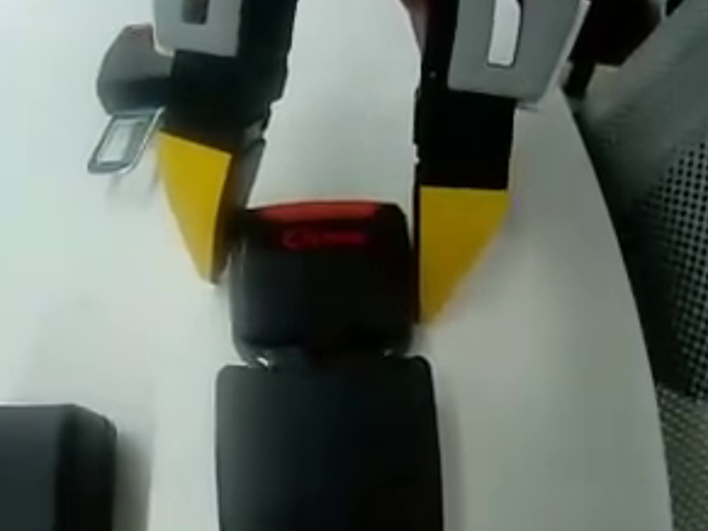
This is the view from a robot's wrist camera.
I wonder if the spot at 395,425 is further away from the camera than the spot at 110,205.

No

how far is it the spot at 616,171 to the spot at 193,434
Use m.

0.197 m

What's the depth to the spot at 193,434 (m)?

0.135 m

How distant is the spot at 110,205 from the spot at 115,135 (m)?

0.039 m

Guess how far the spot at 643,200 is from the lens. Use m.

0.195 m

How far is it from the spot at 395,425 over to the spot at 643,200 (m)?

0.156 m

